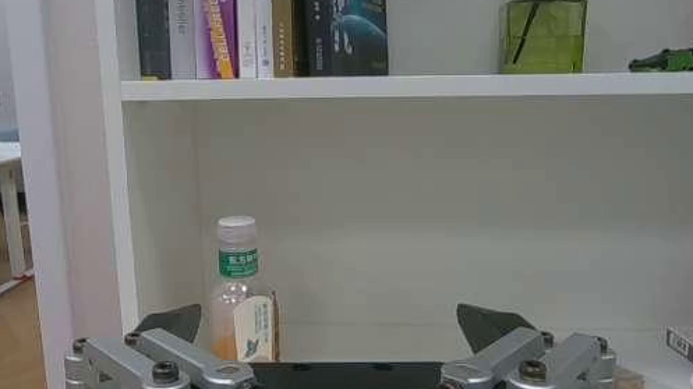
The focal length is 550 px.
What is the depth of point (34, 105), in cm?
77.0
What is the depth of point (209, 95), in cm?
49.7
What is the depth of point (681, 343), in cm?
68.1
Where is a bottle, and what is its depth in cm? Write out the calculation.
Pixel: (548, 48)
Edge pixels: (505, 22), (584, 27)
Size in the image = √((584 − 505)² + (27 − 22)²) = 79 px
True size ≈ 9.2 cm
Depth = focal length × true size / size in the image = 550 × 9.2 / 79 = 64.1 cm
